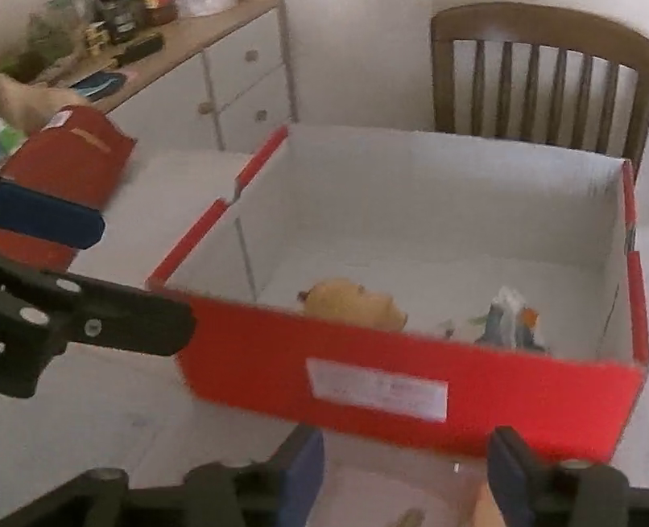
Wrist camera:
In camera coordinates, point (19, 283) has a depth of 130 mm.
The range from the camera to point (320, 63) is 1286 mm.
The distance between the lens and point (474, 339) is 395 mm.
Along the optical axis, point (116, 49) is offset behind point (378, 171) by 564 mm.
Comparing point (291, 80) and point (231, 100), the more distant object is point (291, 80).
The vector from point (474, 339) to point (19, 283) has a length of 320 mm.
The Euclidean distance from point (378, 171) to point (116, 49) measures 791 mm.
